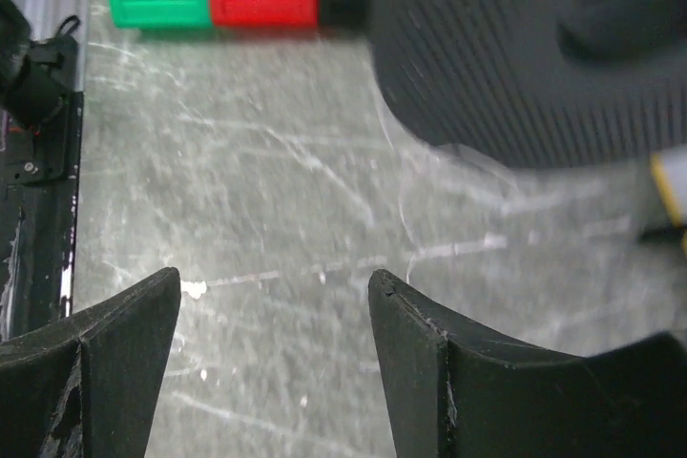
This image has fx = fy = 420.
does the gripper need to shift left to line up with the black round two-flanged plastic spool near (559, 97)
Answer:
No
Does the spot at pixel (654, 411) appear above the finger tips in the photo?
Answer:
No
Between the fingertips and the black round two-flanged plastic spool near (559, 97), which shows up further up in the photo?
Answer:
The black round two-flanged plastic spool near (559, 97)
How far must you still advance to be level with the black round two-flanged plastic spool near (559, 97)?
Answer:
8.0 cm
